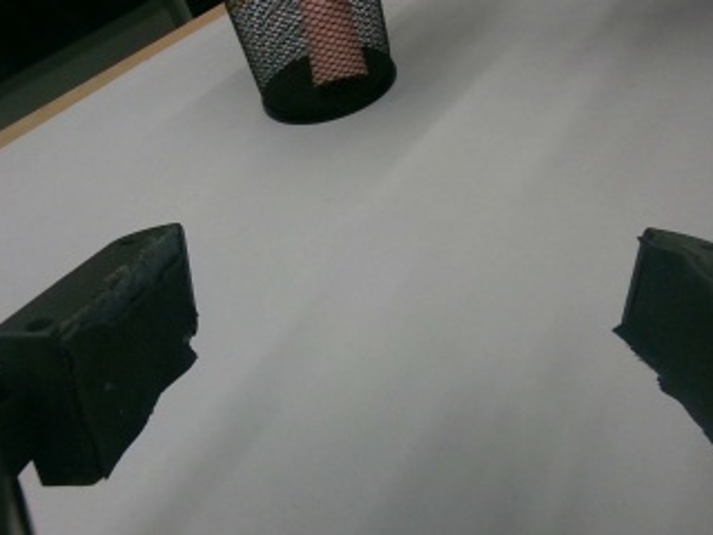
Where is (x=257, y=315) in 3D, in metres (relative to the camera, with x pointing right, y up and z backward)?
(-0.037, -0.018, -0.184)

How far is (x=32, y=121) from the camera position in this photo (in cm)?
42.6

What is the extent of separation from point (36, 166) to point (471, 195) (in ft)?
0.930

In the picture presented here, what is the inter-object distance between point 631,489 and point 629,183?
11.9cm

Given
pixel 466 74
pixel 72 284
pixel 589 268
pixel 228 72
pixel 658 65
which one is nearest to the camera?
pixel 72 284

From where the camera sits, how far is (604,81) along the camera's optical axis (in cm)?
23.7

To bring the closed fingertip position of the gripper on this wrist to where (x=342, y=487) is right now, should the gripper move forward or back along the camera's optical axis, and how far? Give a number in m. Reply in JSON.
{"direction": "forward", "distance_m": 0.021}

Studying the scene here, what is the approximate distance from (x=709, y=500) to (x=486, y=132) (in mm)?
171

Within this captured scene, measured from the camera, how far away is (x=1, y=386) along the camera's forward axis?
6.7 centimetres

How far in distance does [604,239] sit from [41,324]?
0.550 ft

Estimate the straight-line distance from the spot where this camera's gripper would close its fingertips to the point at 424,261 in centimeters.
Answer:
7.3

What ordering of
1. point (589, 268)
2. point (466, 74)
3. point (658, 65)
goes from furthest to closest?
1. point (466, 74)
2. point (658, 65)
3. point (589, 268)

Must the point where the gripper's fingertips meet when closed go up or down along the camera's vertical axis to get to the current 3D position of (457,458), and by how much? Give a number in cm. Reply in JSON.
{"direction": "down", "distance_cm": 5.0}

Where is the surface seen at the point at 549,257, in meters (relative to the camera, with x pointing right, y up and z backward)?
(0.069, 0.004, -0.170)

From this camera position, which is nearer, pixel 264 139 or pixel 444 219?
pixel 444 219

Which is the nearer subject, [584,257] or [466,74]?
[584,257]

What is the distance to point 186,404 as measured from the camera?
164mm

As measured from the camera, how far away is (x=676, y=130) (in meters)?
0.200

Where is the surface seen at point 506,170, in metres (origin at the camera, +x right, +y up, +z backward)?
(0.065, 0.042, -0.208)

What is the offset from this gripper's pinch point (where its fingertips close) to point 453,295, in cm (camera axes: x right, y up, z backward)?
(2.0, -0.8, -5.7)

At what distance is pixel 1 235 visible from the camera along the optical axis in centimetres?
27.0

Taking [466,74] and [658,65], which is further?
[466,74]

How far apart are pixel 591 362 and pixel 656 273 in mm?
64

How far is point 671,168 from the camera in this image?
0.186m

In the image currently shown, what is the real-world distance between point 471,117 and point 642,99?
7.9cm

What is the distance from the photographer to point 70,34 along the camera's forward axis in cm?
149.9

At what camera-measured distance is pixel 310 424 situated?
0.147 metres
